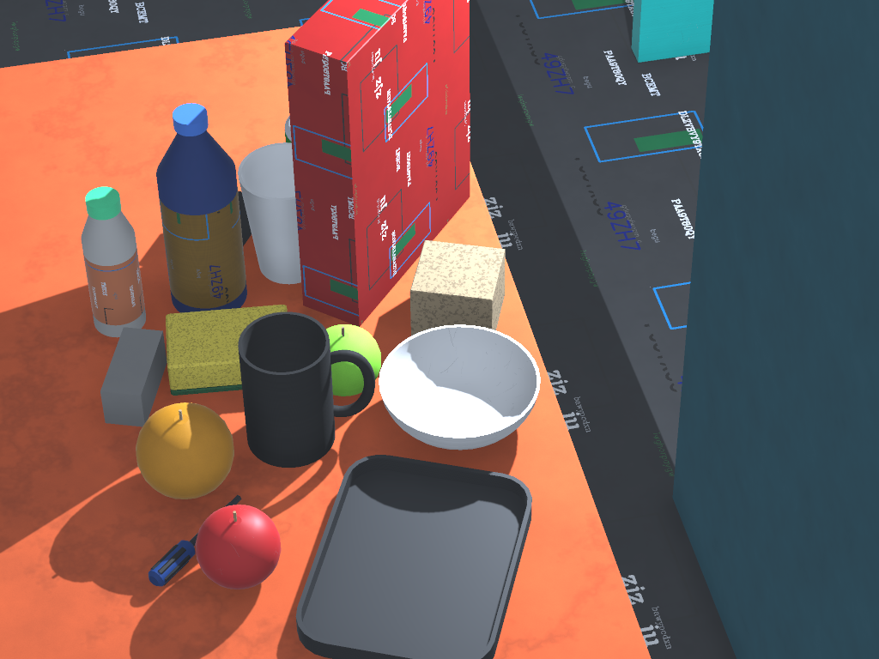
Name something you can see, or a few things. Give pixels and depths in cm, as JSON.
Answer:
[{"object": "screwdriver", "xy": [176, 559], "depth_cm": 190.3}, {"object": "bowl", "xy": [459, 386], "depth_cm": 206.0}]

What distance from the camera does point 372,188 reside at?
204.6 cm

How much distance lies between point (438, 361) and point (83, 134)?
49.8cm

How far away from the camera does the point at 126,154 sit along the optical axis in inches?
90.90

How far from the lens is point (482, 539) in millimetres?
1931

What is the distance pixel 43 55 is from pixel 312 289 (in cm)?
186.9

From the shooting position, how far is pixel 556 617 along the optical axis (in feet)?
6.15

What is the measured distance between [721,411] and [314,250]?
34.27 inches

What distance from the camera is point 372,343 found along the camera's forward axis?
203.7 cm

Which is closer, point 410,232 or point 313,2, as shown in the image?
point 410,232

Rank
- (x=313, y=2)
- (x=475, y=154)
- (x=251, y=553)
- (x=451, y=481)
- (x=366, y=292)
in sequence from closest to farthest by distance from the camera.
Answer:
(x=251, y=553) < (x=451, y=481) < (x=366, y=292) < (x=475, y=154) < (x=313, y=2)

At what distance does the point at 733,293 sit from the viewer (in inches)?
105.54

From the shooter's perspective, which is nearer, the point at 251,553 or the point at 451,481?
the point at 251,553

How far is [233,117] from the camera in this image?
235.0 centimetres

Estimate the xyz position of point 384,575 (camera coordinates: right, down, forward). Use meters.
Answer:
(-0.044, 0.200, 1.904)

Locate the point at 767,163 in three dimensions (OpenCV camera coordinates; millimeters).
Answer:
(347, -176, 2472)

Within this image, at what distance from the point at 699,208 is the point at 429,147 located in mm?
715

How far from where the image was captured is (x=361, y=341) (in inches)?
79.87
